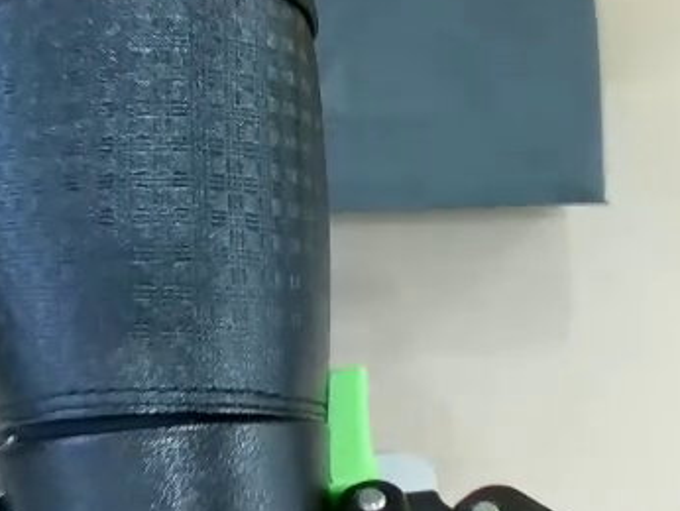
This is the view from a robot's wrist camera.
By my estimate, the surface at column 356, row 69 is 12.2 inches from the camera.
The distance separating the surface at column 340, row 158 and the shoe at column 140, row 185 is roughly 8.7 inches.
The depth of the shoe at column 140, row 185 is 3.7 inches.
The 3D distance between the surface at column 533, row 378 and the surface at column 421, row 390 comes to 2.4 inches.
In the comparison between the surface at column 421, row 390 and the surface at column 252, row 307, the closer to the camera is the surface at column 252, row 307.
Relative to the camera, the surface at column 582, row 472 sits at a depth of 14.3 inches.
The additional distance from the camera to the surface at column 616, row 291, beyond the surface at column 340, row 158, is 2.7 inches.
Along the camera's viewing axis, the surface at column 533, row 378 is 14.6 inches out.
